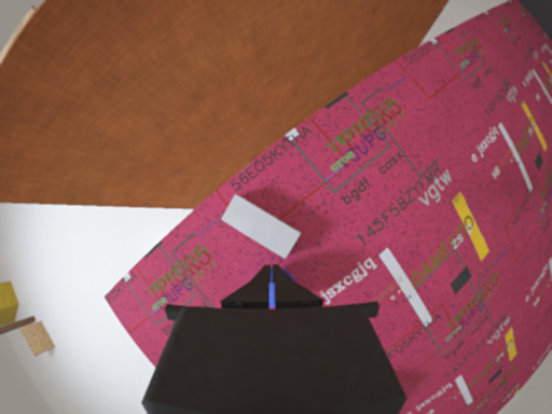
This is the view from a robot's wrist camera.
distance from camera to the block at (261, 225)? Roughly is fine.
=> 23 cm.
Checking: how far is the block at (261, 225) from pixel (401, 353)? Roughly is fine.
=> 26 cm.
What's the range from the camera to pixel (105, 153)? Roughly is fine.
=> 31 cm.
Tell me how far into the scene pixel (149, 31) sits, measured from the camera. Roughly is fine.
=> 19 cm.
